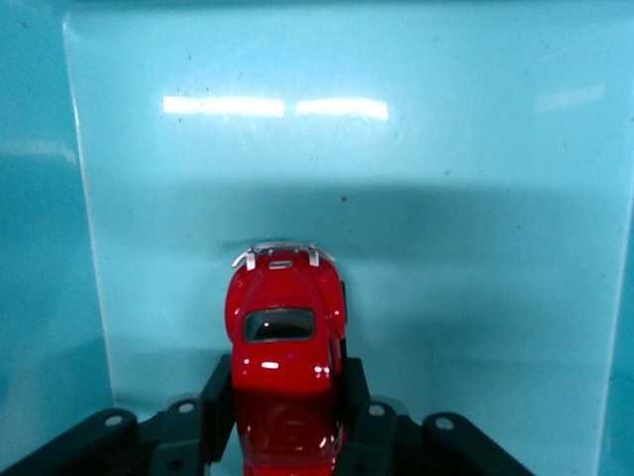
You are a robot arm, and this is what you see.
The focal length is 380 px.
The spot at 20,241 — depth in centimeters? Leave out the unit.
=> 12.5
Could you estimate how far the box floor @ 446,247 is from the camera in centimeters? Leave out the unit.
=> 15.3
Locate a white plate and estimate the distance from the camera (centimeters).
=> No white plate in view.
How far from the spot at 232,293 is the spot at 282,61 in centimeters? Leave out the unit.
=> 8.7
